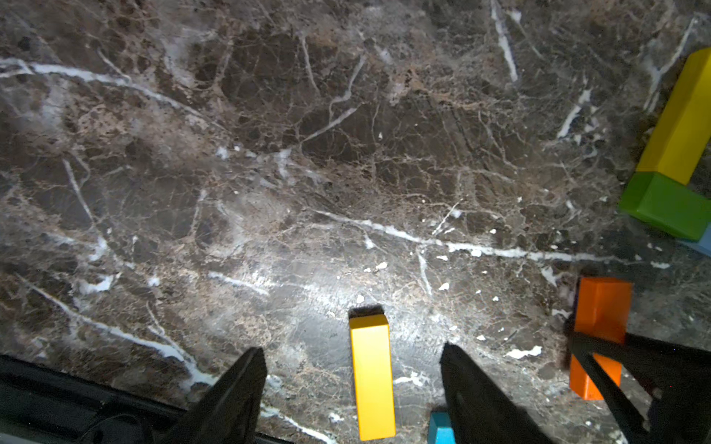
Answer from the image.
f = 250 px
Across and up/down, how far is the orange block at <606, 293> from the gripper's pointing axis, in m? right by 0.19, then down by 0.05
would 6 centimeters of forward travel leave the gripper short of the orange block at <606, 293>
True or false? true
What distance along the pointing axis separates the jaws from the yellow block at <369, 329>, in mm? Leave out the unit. 68
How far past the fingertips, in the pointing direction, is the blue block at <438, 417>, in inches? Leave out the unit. 2
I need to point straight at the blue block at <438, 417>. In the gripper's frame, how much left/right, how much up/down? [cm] right by 7, then down by 15
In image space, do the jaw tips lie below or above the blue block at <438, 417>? above
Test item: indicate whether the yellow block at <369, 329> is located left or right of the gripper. right
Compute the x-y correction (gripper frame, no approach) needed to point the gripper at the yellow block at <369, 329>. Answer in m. right by 0.01, then down by 0.07
